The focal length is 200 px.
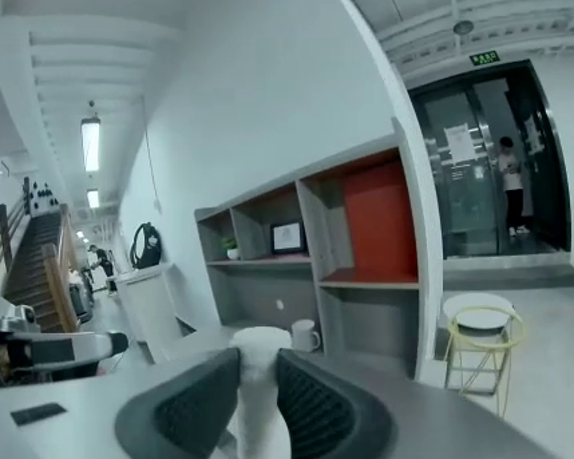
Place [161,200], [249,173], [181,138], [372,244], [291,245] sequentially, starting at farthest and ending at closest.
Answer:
[161,200]
[181,138]
[249,173]
[291,245]
[372,244]

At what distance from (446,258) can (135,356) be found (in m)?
3.93

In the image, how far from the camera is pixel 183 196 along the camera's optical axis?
1302mm

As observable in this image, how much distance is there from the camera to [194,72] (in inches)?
39.26

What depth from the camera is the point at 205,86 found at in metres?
0.95

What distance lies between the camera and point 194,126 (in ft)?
3.52

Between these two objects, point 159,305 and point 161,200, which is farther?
point 161,200

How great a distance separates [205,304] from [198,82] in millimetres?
1517

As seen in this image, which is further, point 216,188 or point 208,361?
point 216,188

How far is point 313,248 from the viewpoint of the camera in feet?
1.76

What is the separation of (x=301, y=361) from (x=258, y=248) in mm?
725

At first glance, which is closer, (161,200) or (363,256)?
(363,256)

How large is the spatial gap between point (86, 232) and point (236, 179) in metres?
5.14

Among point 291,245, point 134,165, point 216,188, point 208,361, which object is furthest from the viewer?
point 134,165

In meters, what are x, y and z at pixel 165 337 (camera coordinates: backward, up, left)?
(-1.244, -0.829, 0.928)

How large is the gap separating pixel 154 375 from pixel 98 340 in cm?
13.2

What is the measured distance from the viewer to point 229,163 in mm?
917

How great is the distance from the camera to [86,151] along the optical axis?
164.5 cm

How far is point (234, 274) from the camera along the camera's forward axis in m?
1.01

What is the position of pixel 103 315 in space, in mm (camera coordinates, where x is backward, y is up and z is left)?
(-2589, -1513, 3322)

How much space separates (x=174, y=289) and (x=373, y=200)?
2071 mm

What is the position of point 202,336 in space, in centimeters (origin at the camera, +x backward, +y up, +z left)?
(-84.8, -52.4, 40.7)

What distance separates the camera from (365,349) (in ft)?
1.92
